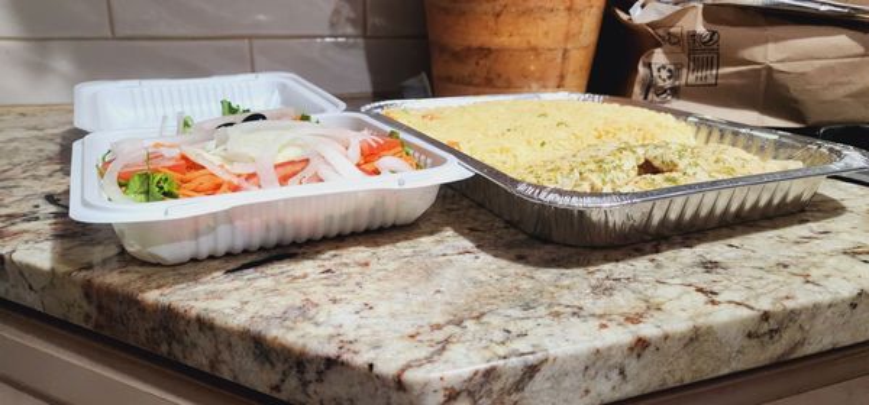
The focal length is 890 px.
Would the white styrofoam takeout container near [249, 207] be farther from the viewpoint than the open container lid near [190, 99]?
No

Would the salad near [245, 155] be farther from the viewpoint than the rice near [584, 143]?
No

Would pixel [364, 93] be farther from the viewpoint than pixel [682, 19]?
Yes

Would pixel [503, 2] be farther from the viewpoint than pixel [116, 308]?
Yes

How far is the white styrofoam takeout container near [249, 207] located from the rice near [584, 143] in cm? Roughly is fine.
27

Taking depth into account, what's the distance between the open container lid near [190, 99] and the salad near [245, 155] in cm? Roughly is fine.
30

